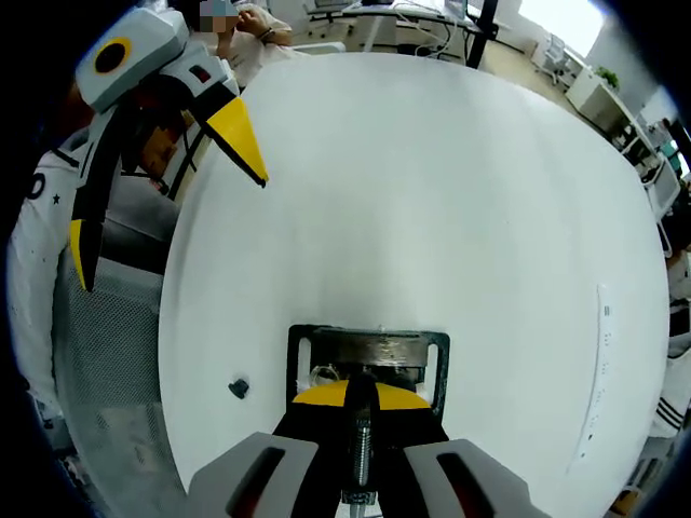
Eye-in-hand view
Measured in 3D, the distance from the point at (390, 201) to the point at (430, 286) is 0.091 meters.
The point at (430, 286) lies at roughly 0.196 meters from the camera.
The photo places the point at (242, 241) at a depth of 0.212 meters.
